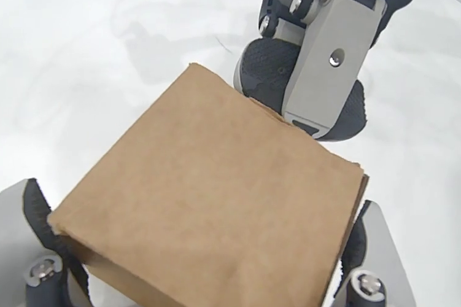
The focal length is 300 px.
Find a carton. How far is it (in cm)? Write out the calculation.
Location: (218, 206)
Endpoints: (112, 147), (327, 285)
Size in the image = √((327 − 112)² + (285 − 147)²) = 255 px
Physical size ≈ 8.1 cm
Distance from the camera = focal length × physical size ÷ size in the image = 300 × 8.1 ÷ 255 = 9.5 cm
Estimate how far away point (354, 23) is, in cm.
9.3
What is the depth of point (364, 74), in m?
0.273
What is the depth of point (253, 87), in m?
0.123
